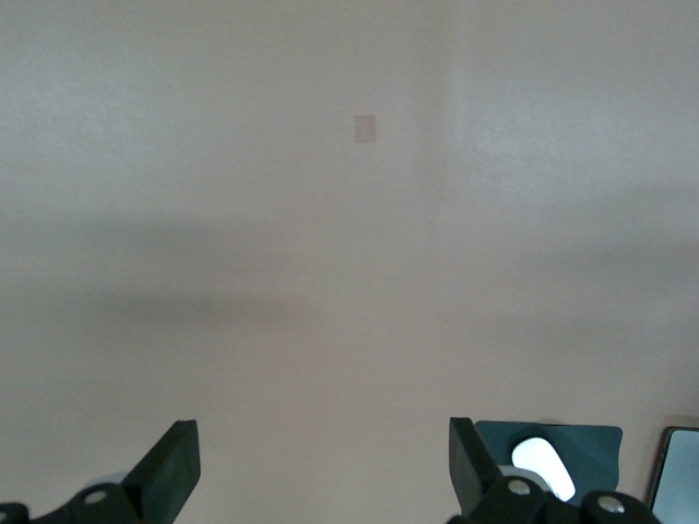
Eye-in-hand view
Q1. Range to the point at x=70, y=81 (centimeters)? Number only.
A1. 45.4

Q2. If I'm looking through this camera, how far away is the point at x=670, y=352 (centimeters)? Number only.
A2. 53.9

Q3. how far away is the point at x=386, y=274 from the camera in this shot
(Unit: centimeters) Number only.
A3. 50.9

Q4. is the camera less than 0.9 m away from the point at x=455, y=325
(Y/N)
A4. Y.

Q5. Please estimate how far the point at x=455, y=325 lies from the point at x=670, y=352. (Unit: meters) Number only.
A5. 0.283

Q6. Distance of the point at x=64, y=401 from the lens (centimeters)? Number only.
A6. 53.0

